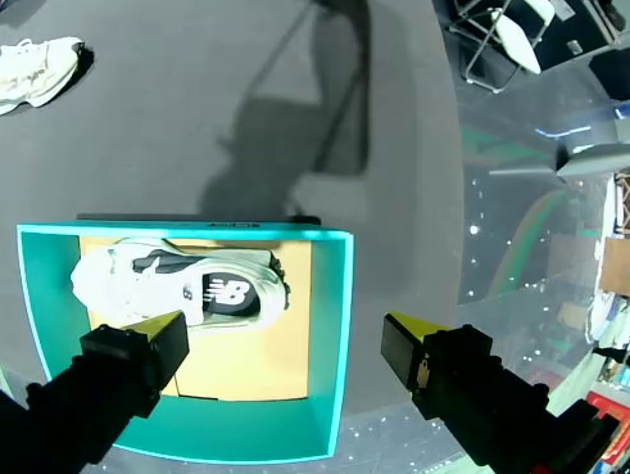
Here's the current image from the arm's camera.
- From the camera, how far is the spot at x=204, y=375?
- about 0.357 m
- Find the depth of the spot at x=226, y=432.
- about 0.296 m
- Who's closer to the camera, the spot at x=232, y=325 or the spot at x=293, y=386?
- the spot at x=232, y=325
- The spot at x=282, y=393 — depth?
- about 0.388 m
- Where along the depth axis is the spot at x=306, y=16, counting from the camera?
- about 0.344 m
